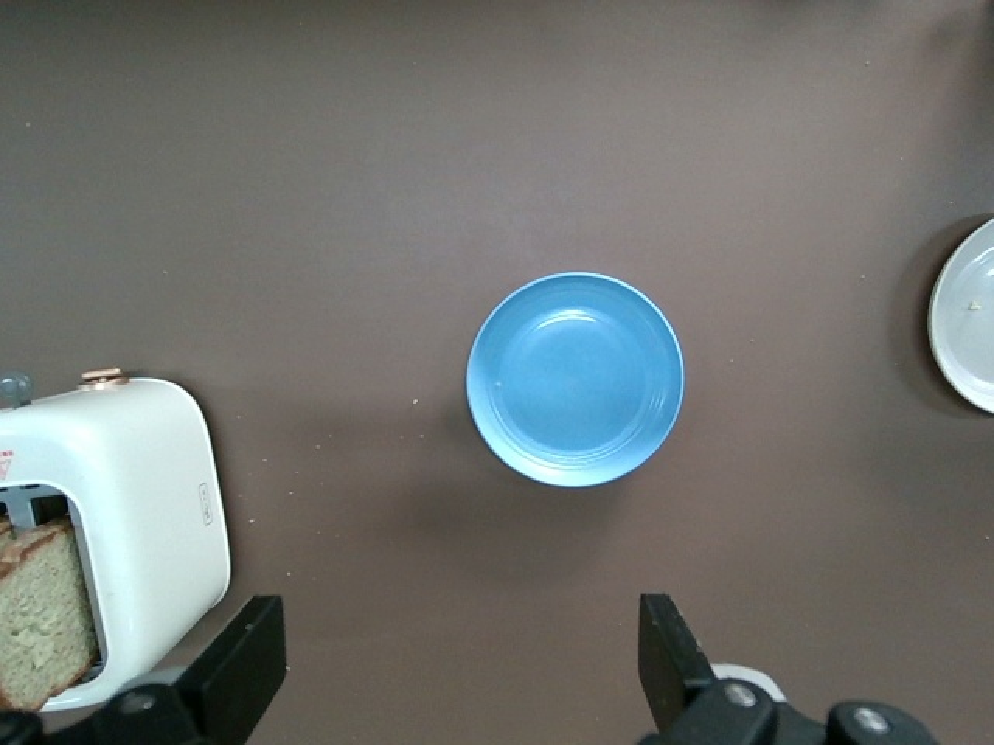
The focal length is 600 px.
### If I want the jaws centered on the bread slice near (x=47, y=620) vertically in the wrist view, how far up or down do I go? In m, please.
down: 0.119

### The bread slice near (x=47, y=620), left of the hand or right of it?
left

### Am I, at my fingertips, closer than 0.9 meters to the toaster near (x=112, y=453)? (Y/N)
Y

### How far are the pincers' tips from the blue plate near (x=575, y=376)? In m, please. Just the number.
0.416

### With 0.1 meters more along my pointing direction, would I still be short of the bread slice near (x=47, y=620)? (Y/N)
Y

